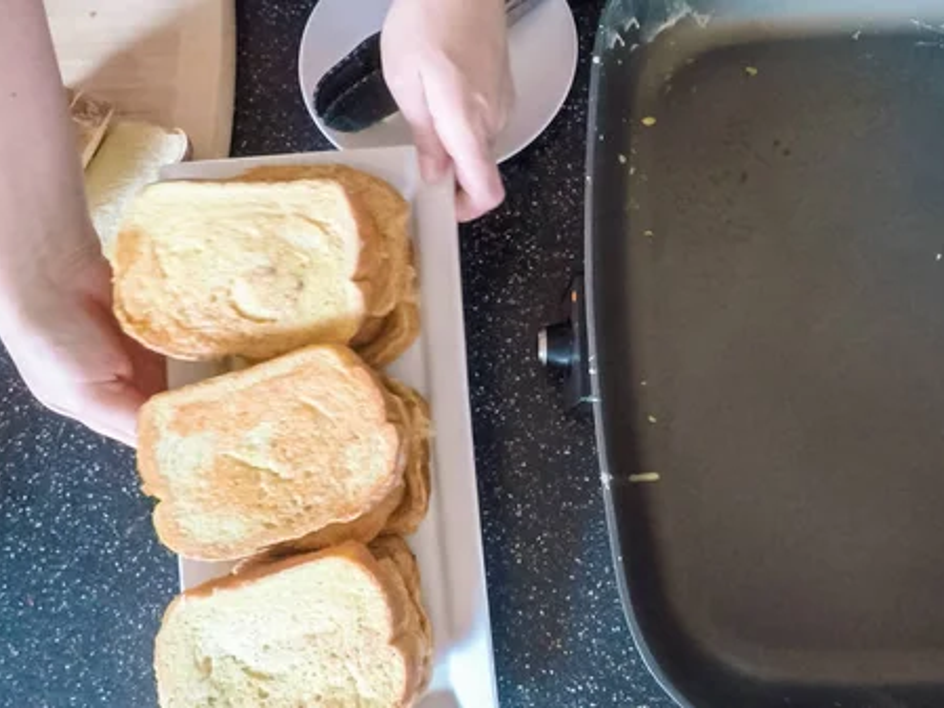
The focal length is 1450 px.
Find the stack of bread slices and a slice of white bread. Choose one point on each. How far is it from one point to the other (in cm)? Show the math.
Stack of bread slices: at (268, 265), depth ≈ 67.0 cm
Slice of white bread: at (272, 456), depth ≈ 65.5 cm
Gap in the image plane ≈ 8.8 cm
Depth gap = 67.0 - 65.5 = 1.5 cm
Distance = sqrt(gap in the image plane^2 + depth gap^2) = sqrt(8.8^2 + 1.5^2) = 8.9 cm
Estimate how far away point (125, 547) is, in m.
0.702
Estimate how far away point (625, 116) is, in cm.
74.7
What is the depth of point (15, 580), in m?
0.698
